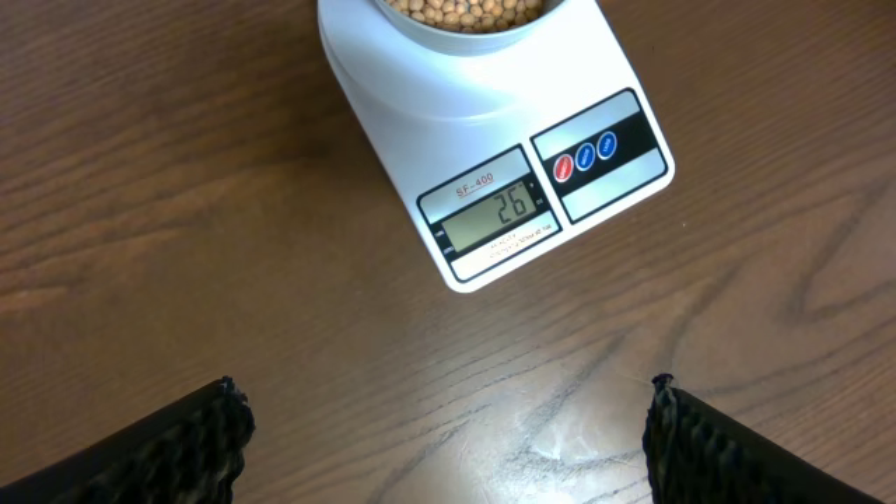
Say whether the white scale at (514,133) is less than 3.3 inches from the pincer tips. True or false?
=> false
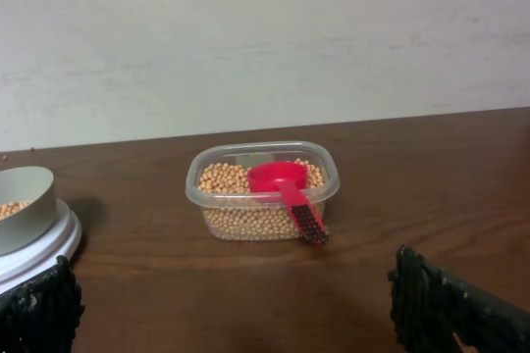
Say whether the red scoop is less than 24 inches from the pincer tips. True or false?
=> true
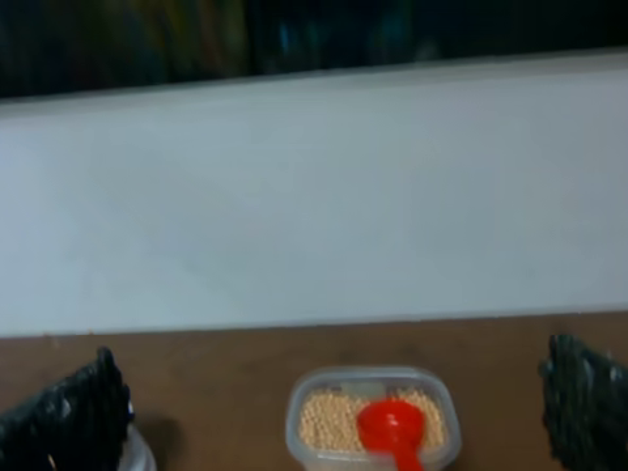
Say whether the red scoop is less than 30 inches from the pincer tips. True or false?
=> true
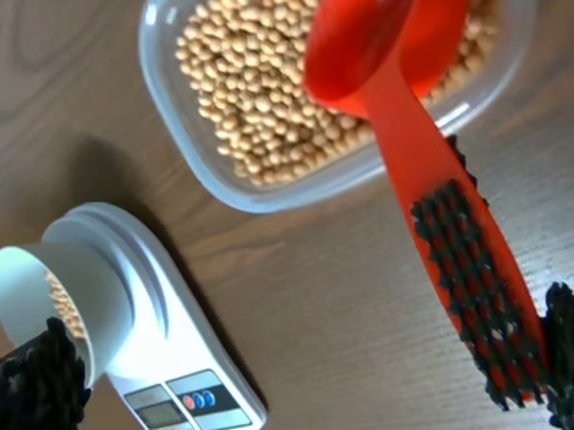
Say whether the white scale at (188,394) is less than 6.6 inches from the pincer tips. True or false?
=> false
